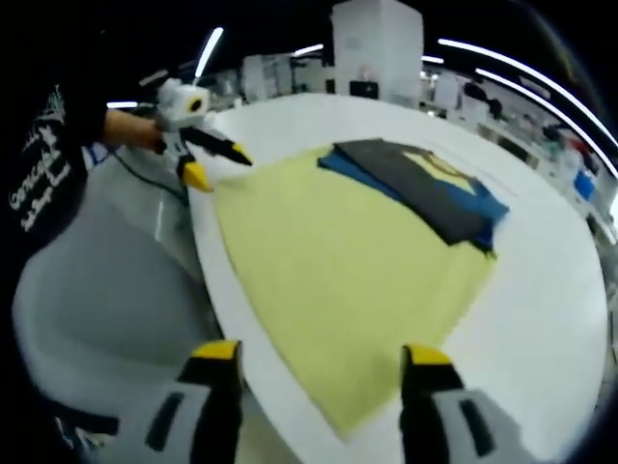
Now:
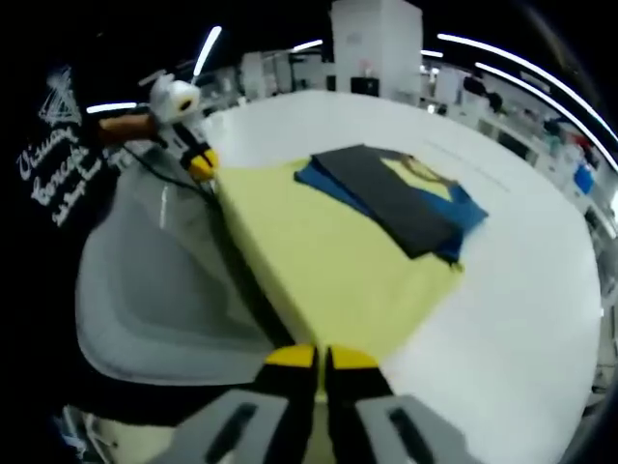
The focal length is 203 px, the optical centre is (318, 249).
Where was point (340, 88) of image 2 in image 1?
[339, 91]
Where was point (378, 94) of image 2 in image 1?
[377, 97]
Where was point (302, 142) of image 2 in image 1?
[292, 141]
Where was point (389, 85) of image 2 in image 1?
[388, 89]
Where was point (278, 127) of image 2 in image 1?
[270, 126]
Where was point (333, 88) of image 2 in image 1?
[333, 91]
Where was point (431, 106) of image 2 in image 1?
[430, 111]
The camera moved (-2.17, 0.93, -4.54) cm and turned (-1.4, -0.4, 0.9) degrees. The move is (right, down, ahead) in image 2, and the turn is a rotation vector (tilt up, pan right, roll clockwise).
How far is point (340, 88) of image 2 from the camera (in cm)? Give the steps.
Match in image 1: (339, 91)
Lens distortion: too large to triangulate
Depth ≈ 244.5 cm
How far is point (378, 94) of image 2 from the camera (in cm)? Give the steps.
Match in image 1: (377, 97)
Lens distortion: too large to triangulate
Depth ≈ 206.8 cm
